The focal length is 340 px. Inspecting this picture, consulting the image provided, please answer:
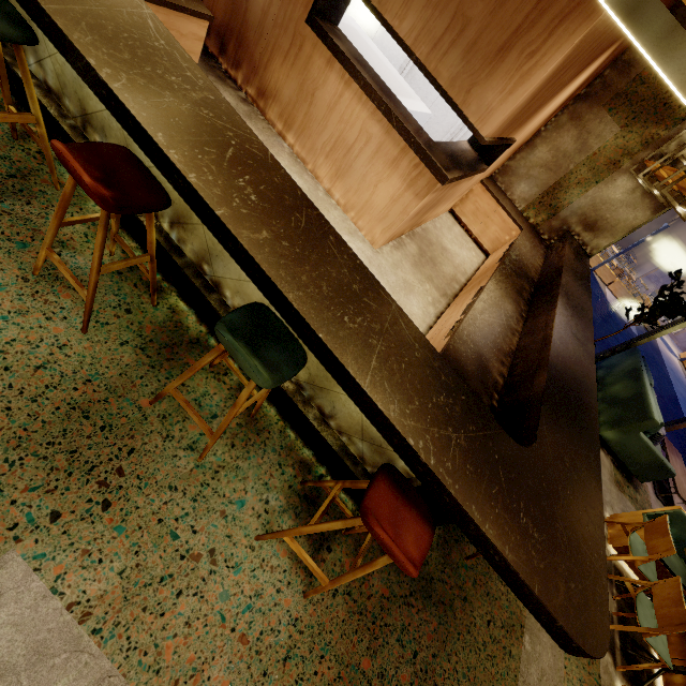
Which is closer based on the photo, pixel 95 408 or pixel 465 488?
pixel 465 488

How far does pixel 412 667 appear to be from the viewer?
2.16 m

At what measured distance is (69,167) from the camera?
53.6 inches

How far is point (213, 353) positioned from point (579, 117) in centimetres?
731

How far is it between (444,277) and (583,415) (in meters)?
3.06

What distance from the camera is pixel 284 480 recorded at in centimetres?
226

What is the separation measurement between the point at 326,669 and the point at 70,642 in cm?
127

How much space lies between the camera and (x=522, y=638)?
277cm

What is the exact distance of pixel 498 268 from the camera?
4.34 metres

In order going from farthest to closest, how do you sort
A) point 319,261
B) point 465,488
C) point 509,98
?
point 509,98 > point 319,261 > point 465,488

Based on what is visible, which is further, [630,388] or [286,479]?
[630,388]

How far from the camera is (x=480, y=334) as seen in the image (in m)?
3.14

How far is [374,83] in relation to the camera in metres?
3.65

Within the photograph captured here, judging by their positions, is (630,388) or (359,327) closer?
(359,327)

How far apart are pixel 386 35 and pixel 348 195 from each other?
481 centimetres

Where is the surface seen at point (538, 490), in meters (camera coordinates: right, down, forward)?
(1.00, 0.75, 1.75)

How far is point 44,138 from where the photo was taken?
2037 millimetres

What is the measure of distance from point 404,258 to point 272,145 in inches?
86.1

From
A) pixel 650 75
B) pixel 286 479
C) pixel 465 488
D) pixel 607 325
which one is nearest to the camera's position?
pixel 465 488

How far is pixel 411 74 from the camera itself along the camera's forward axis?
670 centimetres

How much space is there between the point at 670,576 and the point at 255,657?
4.86 metres

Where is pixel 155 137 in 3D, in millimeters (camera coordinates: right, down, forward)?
(-754, -828, 1383)

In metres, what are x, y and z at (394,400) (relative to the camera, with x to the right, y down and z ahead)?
(0.22, 0.24, 1.45)
